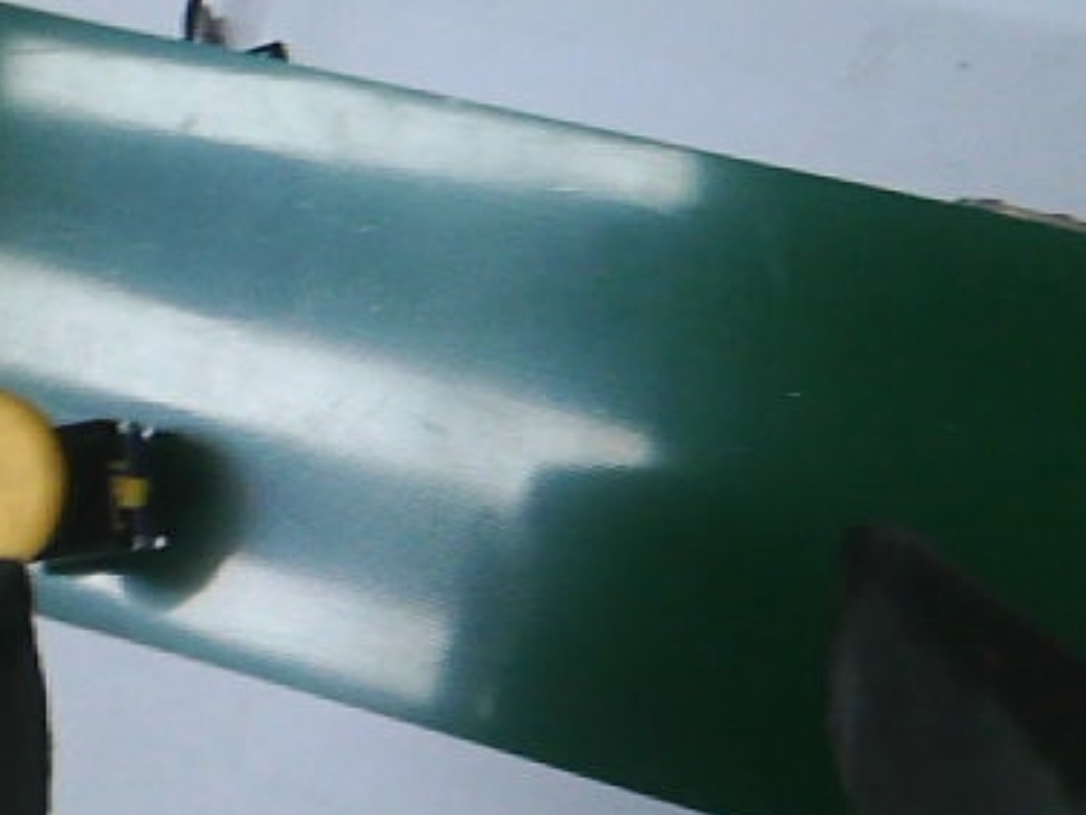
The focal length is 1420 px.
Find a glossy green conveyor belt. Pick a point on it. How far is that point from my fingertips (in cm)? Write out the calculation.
Where the fingertips would meet: pixel (458, 654), depth ≈ 11.7 cm
Glossy green conveyor belt: pixel (535, 406), depth ≈ 33.0 cm
Ahead = object depth - fingertip depth = 33.0 - 11.7 = 21.3 cm
Right of the fingertips ≈ 2.3 cm
Down from the fingertips ≈ 0.1 cm
Straight-line distance = √(ahead² + right² + down²) = √(21.3² + 2.3² + 0.1²) = 21.4 cm
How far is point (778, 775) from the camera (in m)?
0.31
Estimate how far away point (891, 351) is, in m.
0.32
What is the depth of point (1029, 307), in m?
0.32
